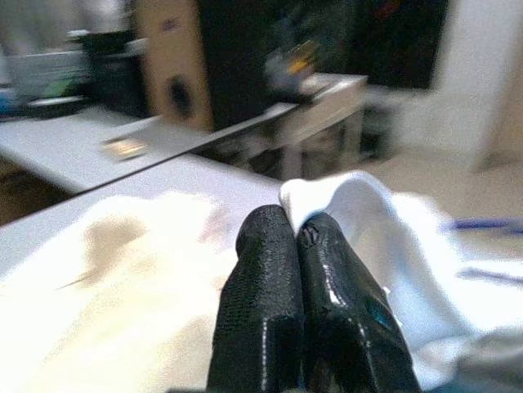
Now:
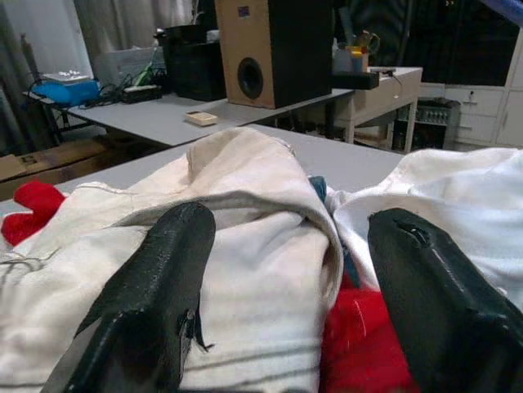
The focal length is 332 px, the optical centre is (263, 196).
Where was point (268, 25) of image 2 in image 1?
[199, 42]
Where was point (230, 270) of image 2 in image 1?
out of view
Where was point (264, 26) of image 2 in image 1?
[194, 42]
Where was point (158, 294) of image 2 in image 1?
on the gripper
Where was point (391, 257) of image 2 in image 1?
on the gripper
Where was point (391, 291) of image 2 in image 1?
on the gripper
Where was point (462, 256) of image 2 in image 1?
on the gripper
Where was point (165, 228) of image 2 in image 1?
on the gripper
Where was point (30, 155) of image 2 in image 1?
out of view
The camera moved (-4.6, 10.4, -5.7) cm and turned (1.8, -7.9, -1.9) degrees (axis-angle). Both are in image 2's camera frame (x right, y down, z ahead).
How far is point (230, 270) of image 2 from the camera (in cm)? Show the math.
Match in image 1: out of view, so can't triangulate
Depth ≈ 12.0 cm
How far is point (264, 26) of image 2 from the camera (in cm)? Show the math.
Match in image 1: (194, 42)
Lens distortion: small
With the camera's turn undone = (194, 42) rotated by (-1.8, 7.9, 1.9) degrees = (246, 56)
Disparity in y = 56 − 26 = 30 px
Pixels from centre = 56 − 196 = -140 px
Depth = (focal length × move down − pixels from centre × move ahead) / disparity = (332 × 10.4 − (-140) × (-5.7)) / 30 = (3452.8 − 798) / 30 = 2654.8 / 30 = 88.5 cm
